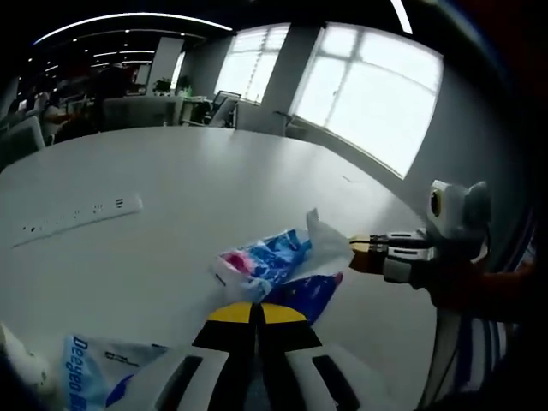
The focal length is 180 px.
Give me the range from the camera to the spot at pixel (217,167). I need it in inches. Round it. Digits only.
16

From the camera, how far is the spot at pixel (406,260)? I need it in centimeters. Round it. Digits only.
13

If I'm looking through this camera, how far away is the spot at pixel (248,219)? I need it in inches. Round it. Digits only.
12

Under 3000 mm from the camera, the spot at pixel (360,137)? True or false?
true

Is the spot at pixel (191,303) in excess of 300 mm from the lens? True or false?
false

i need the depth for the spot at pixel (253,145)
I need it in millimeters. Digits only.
601

